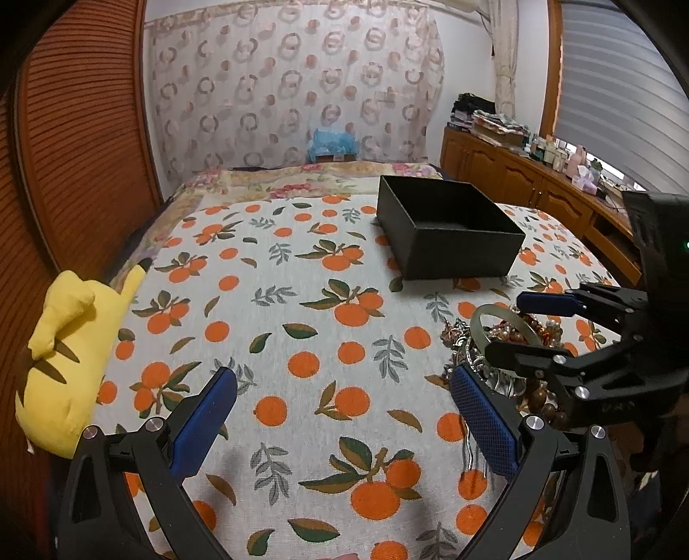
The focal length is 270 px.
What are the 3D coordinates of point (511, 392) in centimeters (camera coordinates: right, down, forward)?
(12.1, 7.2, 15.5)

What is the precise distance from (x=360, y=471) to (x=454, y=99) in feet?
8.298

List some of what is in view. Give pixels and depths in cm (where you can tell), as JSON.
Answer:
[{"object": "patterned curtain", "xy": [293, 86], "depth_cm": 149.2}, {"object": "wooden cabinet", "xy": [538, 181], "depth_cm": 111.3}, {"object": "yellow plush toy", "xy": [73, 358]}]

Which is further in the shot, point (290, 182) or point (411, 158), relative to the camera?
point (411, 158)

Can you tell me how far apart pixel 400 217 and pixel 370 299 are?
0.273 feet

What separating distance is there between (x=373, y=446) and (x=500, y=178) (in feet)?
6.050

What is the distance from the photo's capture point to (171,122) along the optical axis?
1401 millimetres

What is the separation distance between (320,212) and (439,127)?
7.258 feet

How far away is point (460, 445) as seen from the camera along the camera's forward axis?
0.134 m

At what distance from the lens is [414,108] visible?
1700 mm

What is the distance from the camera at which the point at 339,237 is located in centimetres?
29.1

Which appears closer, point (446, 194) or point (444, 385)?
point (444, 385)

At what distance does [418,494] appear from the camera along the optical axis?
114 millimetres

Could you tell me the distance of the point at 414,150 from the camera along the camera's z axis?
194.3 cm

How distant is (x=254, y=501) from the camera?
10.7 cm

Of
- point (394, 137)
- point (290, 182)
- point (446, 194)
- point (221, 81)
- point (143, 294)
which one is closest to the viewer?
point (143, 294)

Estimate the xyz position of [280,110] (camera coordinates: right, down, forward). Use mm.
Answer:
(-473, -1364, 1601)

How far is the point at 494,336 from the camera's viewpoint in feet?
0.604
